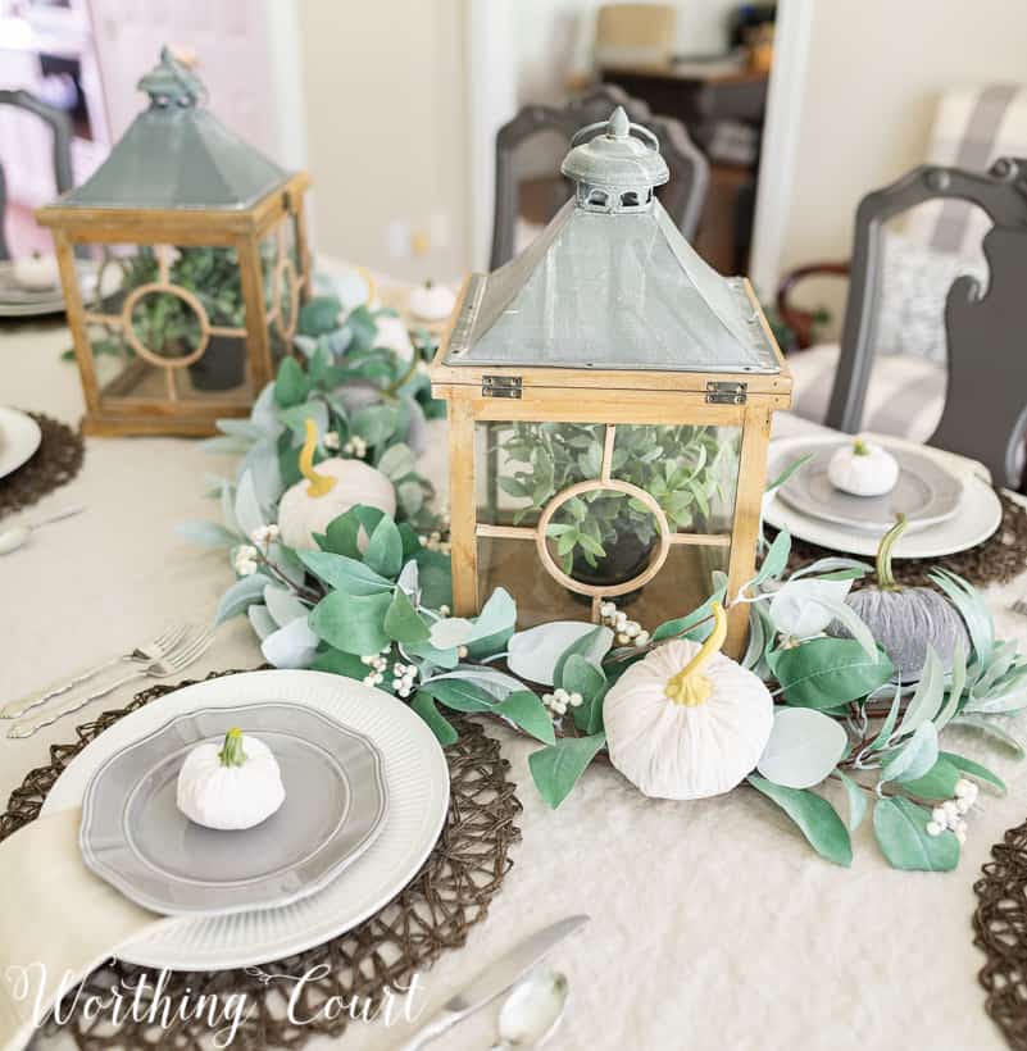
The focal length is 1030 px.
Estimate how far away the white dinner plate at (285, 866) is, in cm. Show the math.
Opposite edges: (43, 808), (449, 808)
Physical size ≈ 26.8 cm
Apparent size = 449 − 43 = 406 px
Depth = focal length × physical size ÷ apparent size = 1030 × 26.8 ÷ 406 = 68.0 cm
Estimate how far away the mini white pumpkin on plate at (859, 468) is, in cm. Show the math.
Opposite edges: (827, 468), (899, 468)
Physical size ≈ 7.3 cm
Apparent size = 899 − 827 = 72 px
Depth = focal length × physical size ÷ apparent size = 1030 × 7.3 ÷ 72 = 104.4 cm
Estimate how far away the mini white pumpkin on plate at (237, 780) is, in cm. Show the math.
Opposite edges: (176, 788), (285, 788)
Physical size ≈ 6.8 cm
Apparent size = 285 − 176 = 109 px
Depth = focal length × physical size ÷ apparent size = 1030 × 6.8 ÷ 109 = 64.3 cm
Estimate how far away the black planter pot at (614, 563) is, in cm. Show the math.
Opposite edges: (575, 579), (658, 539)
Physical size ≈ 7.2 cm
Apparent size = √((658 − 575)² + (579 − 539)²) = 92 px
Depth = focal length × physical size ÷ apparent size = 1030 × 7.2 ÷ 92 = 80.6 cm
